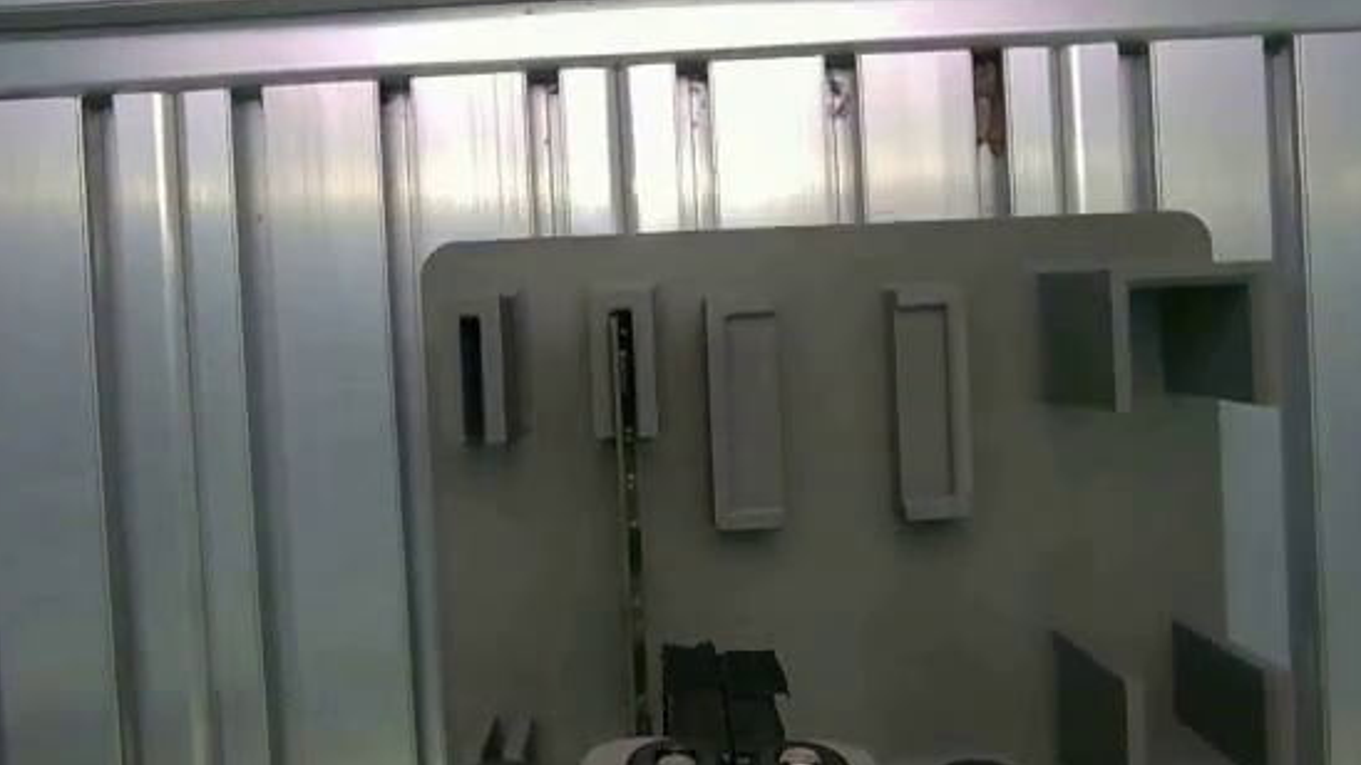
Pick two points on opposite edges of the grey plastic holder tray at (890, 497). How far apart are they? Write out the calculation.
Actual size ≈ 20.5 cm
Opposite edges: (439, 549), (1218, 515)
Apparent size = √((1218 − 439)² + (549 − 515)²) = 780 px
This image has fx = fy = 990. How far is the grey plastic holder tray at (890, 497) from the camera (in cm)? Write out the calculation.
Distance from the camera = focal length × actual size ÷ apparent size = 990 × 20.5 ÷ 780 = 26.0 cm
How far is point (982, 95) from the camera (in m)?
0.267
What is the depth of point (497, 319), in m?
0.234
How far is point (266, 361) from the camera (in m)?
0.265
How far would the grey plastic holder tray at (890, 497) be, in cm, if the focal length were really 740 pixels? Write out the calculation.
Distance from the camera = focal length × actual size ÷ apparent size = 740 × 20.5 ÷ 780 = 19.4 cm
